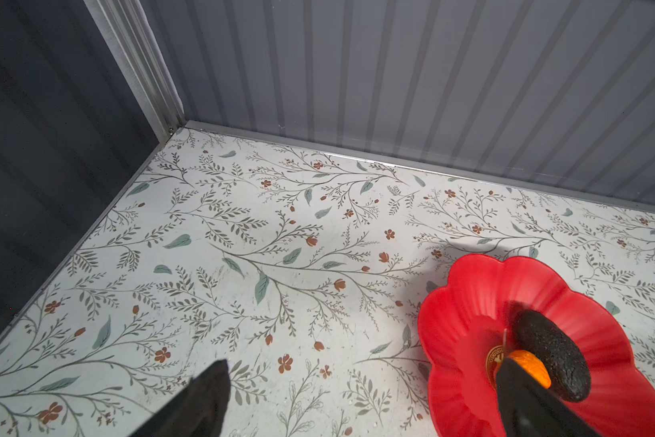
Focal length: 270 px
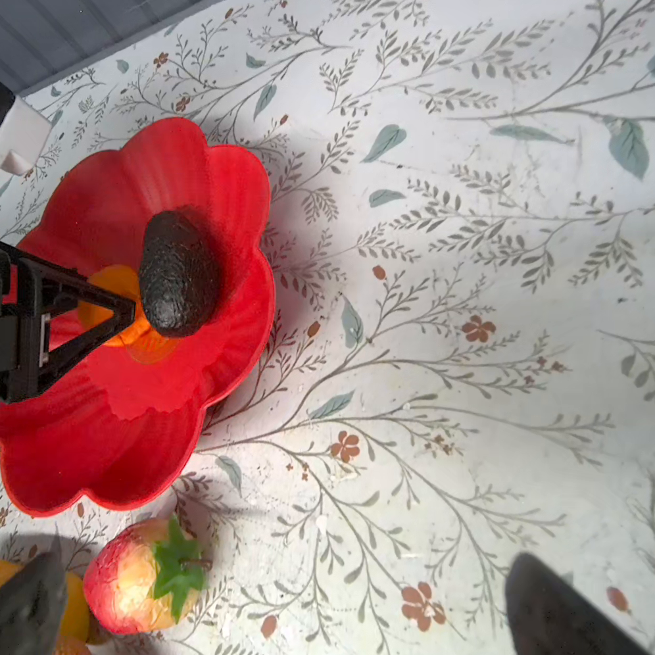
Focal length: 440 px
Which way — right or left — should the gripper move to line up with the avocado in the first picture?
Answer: right
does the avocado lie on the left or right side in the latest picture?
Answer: left
